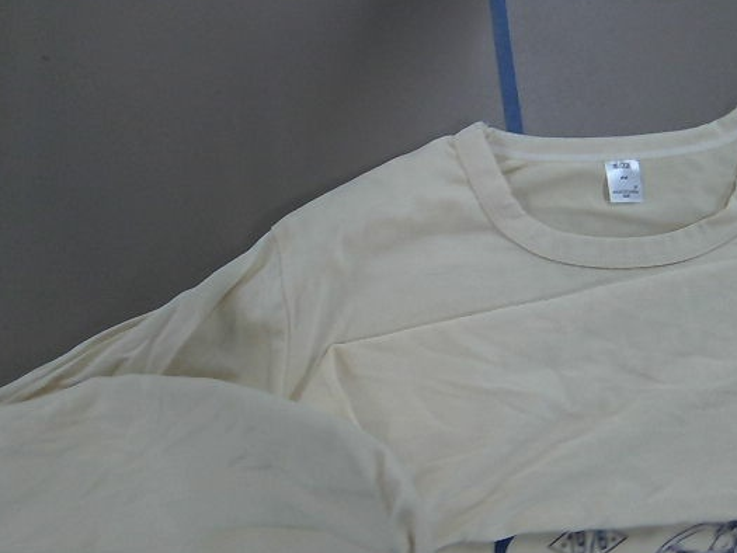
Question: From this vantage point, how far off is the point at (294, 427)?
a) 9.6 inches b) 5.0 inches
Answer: a

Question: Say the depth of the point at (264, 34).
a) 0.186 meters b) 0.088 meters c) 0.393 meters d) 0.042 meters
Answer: c

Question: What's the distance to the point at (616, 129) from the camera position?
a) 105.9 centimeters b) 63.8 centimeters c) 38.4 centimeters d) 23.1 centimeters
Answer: c

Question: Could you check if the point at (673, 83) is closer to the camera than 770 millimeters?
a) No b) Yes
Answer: b

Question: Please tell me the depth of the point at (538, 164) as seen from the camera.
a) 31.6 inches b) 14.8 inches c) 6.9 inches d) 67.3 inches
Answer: b

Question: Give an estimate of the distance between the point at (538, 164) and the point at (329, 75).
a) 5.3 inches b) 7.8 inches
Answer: a

